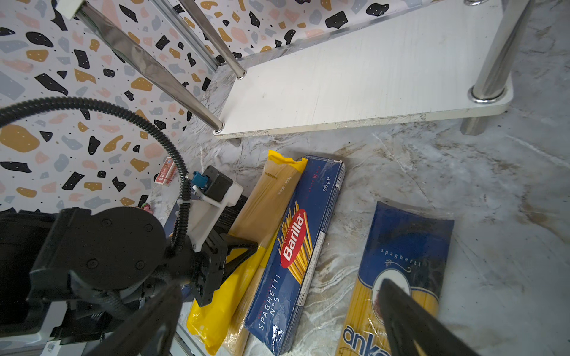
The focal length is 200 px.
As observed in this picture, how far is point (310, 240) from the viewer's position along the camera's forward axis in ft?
0.94

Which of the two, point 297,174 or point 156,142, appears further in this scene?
point 156,142

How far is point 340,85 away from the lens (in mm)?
338

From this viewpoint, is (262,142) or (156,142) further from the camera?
(156,142)

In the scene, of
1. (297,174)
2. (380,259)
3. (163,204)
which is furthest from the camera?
(163,204)

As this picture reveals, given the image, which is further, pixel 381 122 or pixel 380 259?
pixel 381 122

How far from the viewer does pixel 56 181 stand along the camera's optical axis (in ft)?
1.79

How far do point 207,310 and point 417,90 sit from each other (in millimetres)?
418

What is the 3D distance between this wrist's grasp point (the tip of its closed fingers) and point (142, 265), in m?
0.11

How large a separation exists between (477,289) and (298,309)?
20.1 centimetres

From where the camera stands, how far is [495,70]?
195 mm

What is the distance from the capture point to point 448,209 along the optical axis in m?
0.25

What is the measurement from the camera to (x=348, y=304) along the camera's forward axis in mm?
263

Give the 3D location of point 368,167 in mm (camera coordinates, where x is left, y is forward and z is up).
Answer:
(-144, 325, 15)

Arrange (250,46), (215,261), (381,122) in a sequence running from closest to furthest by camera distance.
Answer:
(215,261) → (381,122) → (250,46)

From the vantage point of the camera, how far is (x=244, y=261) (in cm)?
28.3

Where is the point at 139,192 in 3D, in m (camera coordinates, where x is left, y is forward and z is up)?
(0.494, 0.702, -0.050)

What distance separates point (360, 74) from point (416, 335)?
0.34 meters

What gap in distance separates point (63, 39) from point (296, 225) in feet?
2.47

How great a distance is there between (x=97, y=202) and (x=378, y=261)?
78.3cm

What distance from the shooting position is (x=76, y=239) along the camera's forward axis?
132mm

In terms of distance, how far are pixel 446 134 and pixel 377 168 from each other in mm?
101

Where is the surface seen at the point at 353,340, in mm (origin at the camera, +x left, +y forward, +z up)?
(-83, 227, -173)

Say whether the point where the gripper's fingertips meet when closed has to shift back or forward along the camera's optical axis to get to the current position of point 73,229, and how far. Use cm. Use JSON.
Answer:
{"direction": "forward", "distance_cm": 3.8}

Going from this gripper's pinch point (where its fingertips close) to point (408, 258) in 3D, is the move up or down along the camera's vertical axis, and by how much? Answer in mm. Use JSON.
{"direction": "down", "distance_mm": 37}

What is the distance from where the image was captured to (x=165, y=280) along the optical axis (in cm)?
20.8

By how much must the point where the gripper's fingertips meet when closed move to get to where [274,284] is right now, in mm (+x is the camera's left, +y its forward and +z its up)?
(10, 189, -92)
